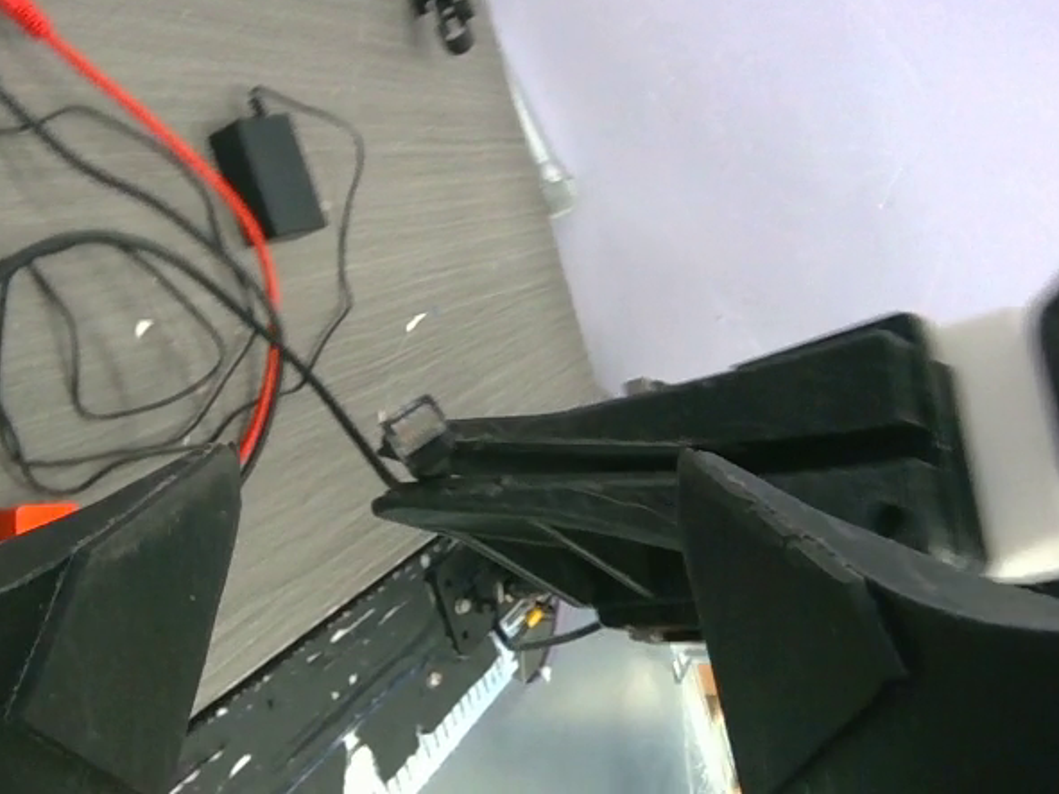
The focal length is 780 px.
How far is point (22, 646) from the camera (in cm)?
7.7
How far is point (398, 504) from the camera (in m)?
0.18
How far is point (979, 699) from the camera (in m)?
0.06
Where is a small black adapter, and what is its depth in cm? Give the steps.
Position in the image: (255, 147)
Edges: (246, 119), (286, 237)
Size in pixels = √((286 - 246)² + (237 - 119)²) = 125 px
Actual size ≈ 7.2 cm
Distance = focal length × actual size / size in pixels = 780 × 7.2 / 125 = 44.9 cm
